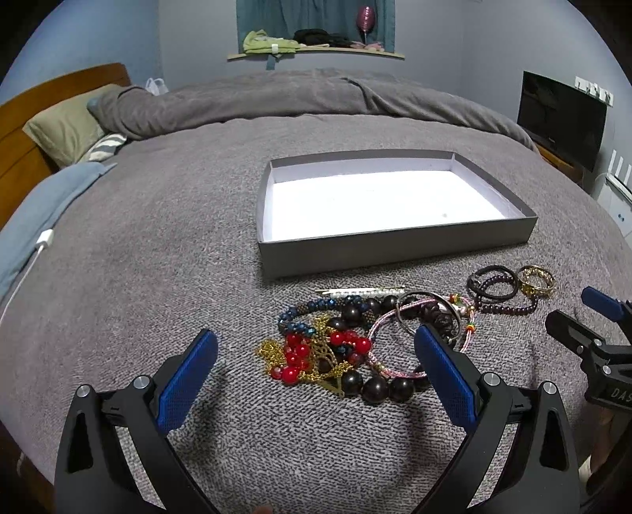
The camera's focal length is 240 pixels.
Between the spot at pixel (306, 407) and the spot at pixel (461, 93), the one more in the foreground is the spot at pixel (306, 407).
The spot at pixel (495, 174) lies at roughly 35 centimeters from the camera.
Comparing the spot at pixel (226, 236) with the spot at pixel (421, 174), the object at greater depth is the spot at pixel (421, 174).
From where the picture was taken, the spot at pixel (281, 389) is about 12 centimeters away.
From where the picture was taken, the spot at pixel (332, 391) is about 12 centimeters away.
